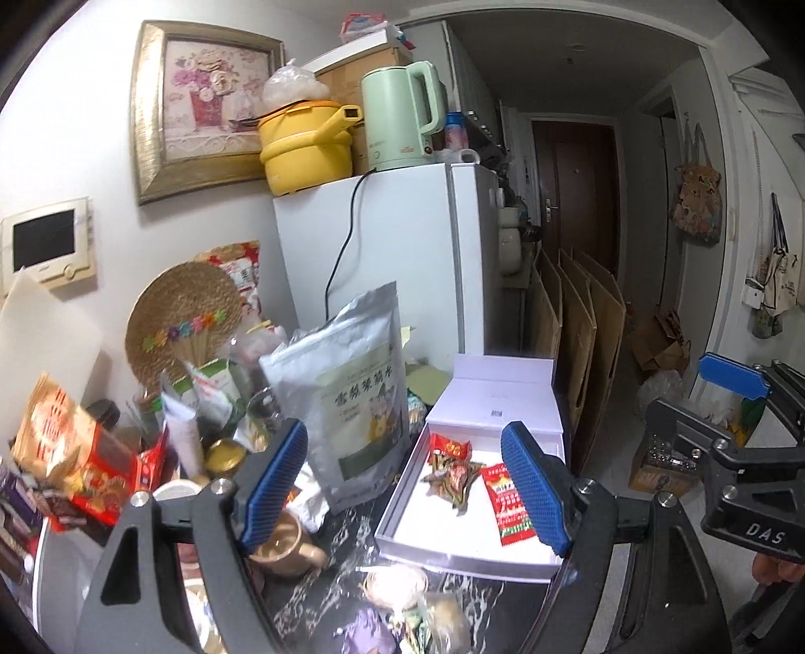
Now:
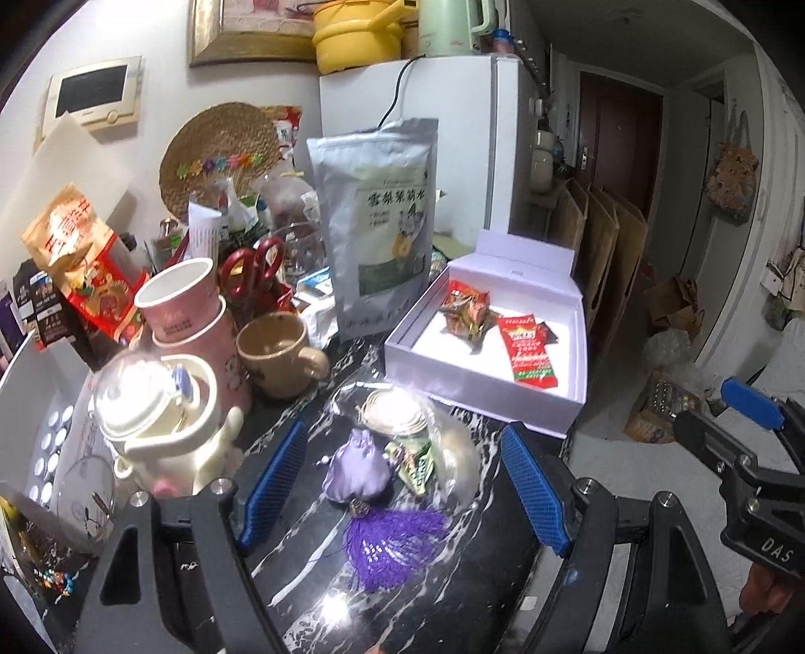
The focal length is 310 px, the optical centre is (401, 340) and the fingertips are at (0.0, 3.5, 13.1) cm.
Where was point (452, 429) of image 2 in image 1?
[443, 606]
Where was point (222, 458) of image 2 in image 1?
out of view
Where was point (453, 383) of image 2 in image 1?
[441, 559]
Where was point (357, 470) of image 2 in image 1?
[368, 645]
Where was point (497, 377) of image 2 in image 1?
[479, 558]
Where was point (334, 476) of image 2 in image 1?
[350, 650]
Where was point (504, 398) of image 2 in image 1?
[490, 566]
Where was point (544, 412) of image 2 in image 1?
[527, 572]
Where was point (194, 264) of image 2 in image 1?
[184, 488]
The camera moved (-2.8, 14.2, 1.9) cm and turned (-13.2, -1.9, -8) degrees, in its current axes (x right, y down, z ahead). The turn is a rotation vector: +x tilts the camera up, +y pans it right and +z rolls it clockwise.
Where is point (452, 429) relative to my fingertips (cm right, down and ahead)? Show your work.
Match in image 1: (443, 606)
Lens distortion: too large to triangulate
Depth by eye ≈ 26.8 cm
Right of the camera ≈ 4.6 cm
Down from the camera ≈ 8.0 cm
Offset = (right, down, depth) - fingertips = (4.6, 8.0, 26.8) - (0.0, 3.5, 13.1) = (4.6, 4.5, 13.7) cm
Between the fingers? no
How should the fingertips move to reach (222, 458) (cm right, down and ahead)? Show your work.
Match in image 1: out of view, so can't triangulate
Depth by eye ≈ 19.1 cm
Right of the camera ≈ -13.4 cm
Down from the camera ≈ 8.8 cm
Offset = (right, down, depth) - fingertips = (-13.4, 8.8, 19.1) - (0.0, 3.5, 13.1) = (-13.4, 5.3, 6.0) cm
Between the fingers? no
